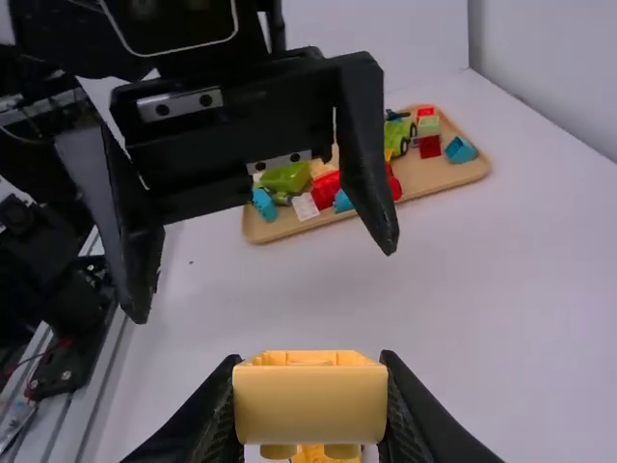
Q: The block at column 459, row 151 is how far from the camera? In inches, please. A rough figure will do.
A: Around 22 in.
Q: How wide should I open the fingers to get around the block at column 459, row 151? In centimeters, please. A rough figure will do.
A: roughly 4 cm
